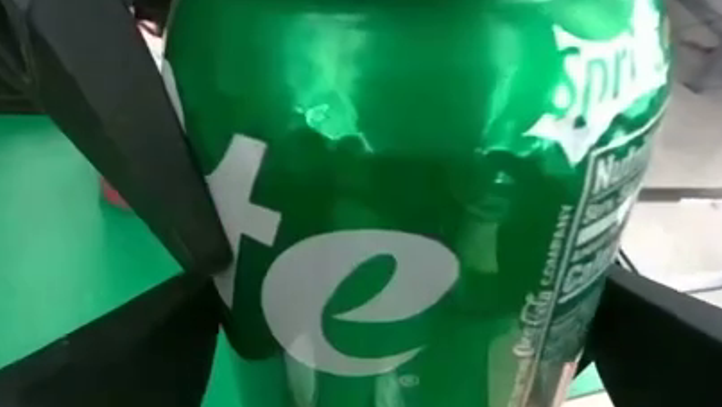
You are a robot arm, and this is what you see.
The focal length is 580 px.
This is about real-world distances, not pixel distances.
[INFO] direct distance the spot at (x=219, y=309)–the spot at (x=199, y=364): 1 centimetre.
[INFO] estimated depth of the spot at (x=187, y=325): 9 centimetres.
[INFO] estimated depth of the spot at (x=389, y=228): 7 centimetres.
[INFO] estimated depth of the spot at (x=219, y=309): 10 centimetres.
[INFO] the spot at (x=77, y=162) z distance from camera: 46 centimetres.
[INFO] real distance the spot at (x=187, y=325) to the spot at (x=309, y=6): 5 centimetres.
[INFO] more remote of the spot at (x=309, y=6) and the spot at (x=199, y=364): The spot at (x=199, y=364).
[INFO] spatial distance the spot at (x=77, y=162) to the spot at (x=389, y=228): 46 centimetres.
